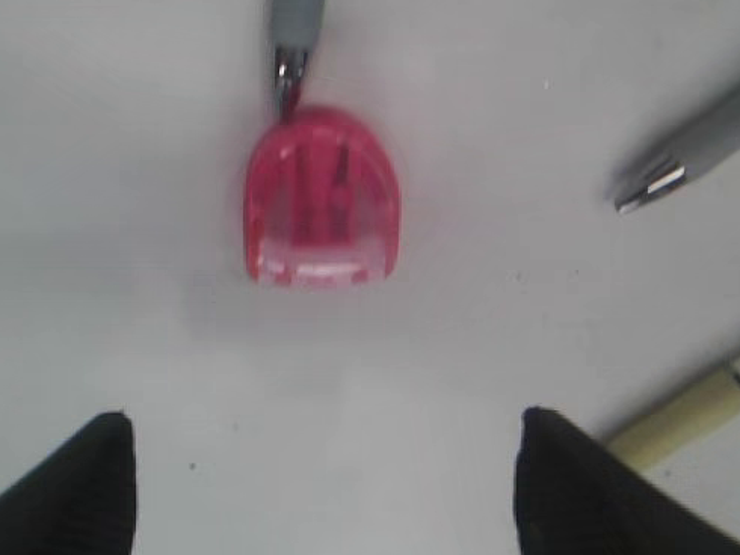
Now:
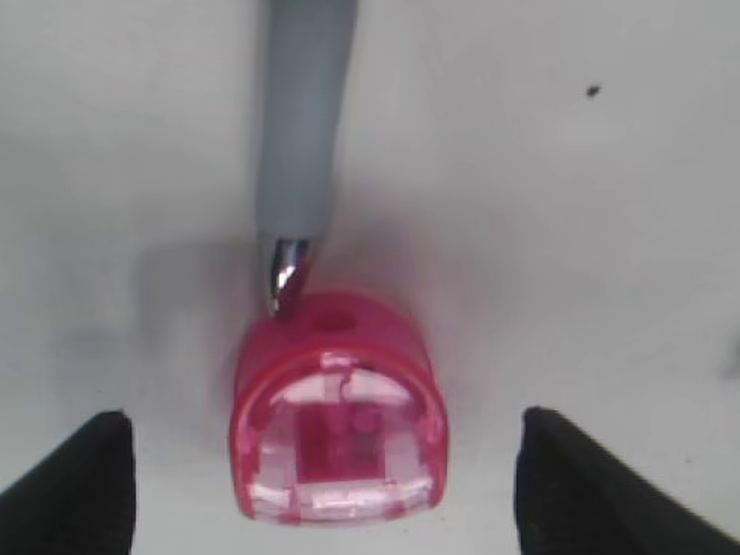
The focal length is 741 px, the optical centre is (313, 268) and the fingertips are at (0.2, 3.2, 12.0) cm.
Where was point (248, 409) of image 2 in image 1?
[256, 183]
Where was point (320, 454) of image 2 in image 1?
[307, 227]
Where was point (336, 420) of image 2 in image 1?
[319, 197]
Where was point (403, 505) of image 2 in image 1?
[366, 273]
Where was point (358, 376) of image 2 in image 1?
[337, 157]
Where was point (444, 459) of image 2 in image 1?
[397, 237]
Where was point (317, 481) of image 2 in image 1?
[304, 250]
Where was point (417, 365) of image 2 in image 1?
[379, 156]
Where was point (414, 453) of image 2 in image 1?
[376, 228]
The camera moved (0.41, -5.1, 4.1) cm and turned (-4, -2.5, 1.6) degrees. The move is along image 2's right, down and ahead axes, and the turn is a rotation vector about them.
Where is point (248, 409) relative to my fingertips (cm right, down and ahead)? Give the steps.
Same point in image 1: (256, 183)
Lens distortion: small
Corrected for the turn = (256, 183) rotated by (4, 2.5, -1.6) degrees = (285, 132)
Parallax in y = 132 - 409 = -277 px
Pixels from centre = 132 - 268 = -136 px
Depth = (focal length * move down - pixels from centre * move ahead) / parallax = (741 * (-5.1) - (-136) * 4.1) / (-277) = (-3779.1 - (-557.6)) / (-277) = -3221.5 / (-277) = 11.6 cm
Right of the camera = (x - centre x) * depth / focal length = (248 - 313) * 11.6 / 741 = -1.0 cm
Down from the camera = (y - centre y) * depth / focal length = (409 - 268) * 11.6 / 741 = 2.2 cm
Offset = (right, down, depth) - fingertips = (-1.0, 2.2, 11.6) - (0.2, 3.2, 12.0) = (-1.2, -1.0, -0.4) cm
Between the fingers? maybe
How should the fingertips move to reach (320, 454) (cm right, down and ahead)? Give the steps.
Same point in image 1: (307, 227)
Lens distortion: small
Corrected for the turn = (307, 227) rotated by (4, 2.5, -1.6) degrees = (338, 175)
Parallax in y = 175 - 454 = -279 px
Pixels from centre = 175 - 268 = -93 px
Depth = (focal length * move down - pixels from centre * move ahead) / parallax = (741 * (-5.1) - (-93) * 4.1) / (-279) = (-3779.1 - (-381.3)) / (-279) = -3397.8 / (-279) = 12.2 cm
Right of the camera = (x - centre x) * depth / focal length = (320 - 313) * 12.2 / 741 = 0.1 cm
Down from the camera = (y - centre y) * depth / focal length = (454 - 268) * 12.2 / 741 = 3.1 cm
Offset = (right, down, depth) - fingertips = (0.1, 3.1, 12.2) - (0.2, 3.2, 12.0) = (-0.1, -0.1, 0.2) cm
Between the fingers? yes
